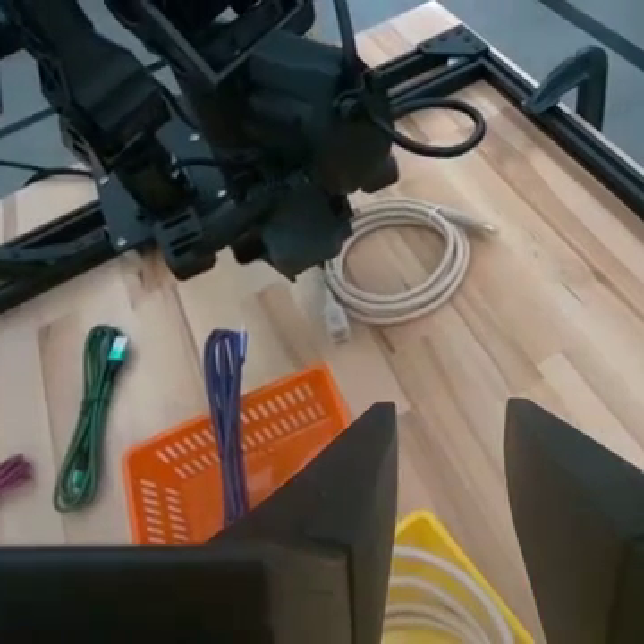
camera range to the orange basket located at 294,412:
42 cm
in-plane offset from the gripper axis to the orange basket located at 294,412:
left: 9 cm, then down: 15 cm
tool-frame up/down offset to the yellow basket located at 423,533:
down: 18 cm
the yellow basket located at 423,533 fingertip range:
25 cm
